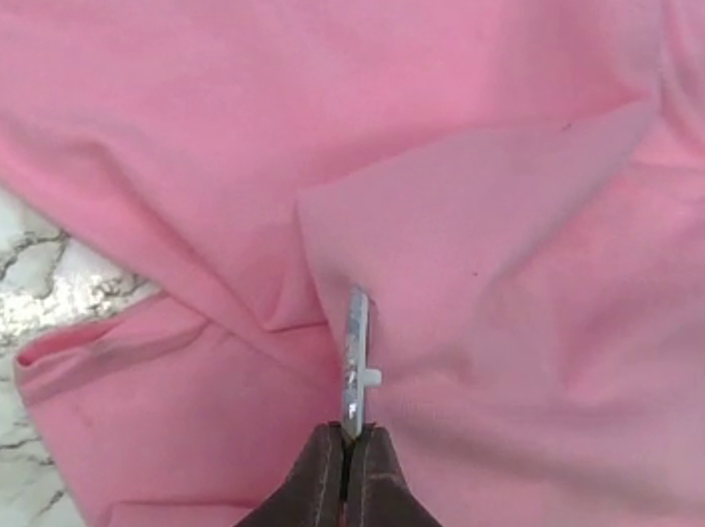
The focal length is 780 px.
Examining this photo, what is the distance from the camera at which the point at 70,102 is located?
0.250 metres

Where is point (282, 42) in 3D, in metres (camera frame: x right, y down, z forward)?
(-0.023, -0.073, 0.271)

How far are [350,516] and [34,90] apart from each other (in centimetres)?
19.8

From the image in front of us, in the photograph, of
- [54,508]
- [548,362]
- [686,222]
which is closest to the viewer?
[54,508]

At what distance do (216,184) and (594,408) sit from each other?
14.6cm

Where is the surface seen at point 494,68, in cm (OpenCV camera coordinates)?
(5.2, -7.0, 29.0)

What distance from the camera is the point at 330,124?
0.271 metres

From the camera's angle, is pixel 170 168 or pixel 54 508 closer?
pixel 54 508

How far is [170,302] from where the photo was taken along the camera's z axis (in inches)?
9.77

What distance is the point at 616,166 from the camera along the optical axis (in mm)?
269

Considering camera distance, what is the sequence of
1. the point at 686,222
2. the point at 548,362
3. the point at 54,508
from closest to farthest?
the point at 54,508
the point at 548,362
the point at 686,222

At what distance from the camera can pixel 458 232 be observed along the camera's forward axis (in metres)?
0.222

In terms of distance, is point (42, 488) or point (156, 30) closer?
point (42, 488)

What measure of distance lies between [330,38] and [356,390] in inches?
6.60

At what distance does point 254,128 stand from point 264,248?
0.040 metres

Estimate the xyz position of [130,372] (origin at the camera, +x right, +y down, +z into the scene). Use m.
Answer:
(-0.068, 0.034, 0.242)

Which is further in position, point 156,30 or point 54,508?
point 156,30

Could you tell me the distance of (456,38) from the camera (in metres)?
0.287

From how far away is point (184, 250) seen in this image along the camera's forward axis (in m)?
0.252

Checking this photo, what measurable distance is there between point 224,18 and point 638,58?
0.497ft

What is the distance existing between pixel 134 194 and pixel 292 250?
52mm

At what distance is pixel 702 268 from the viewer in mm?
280

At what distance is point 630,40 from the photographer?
29.9cm
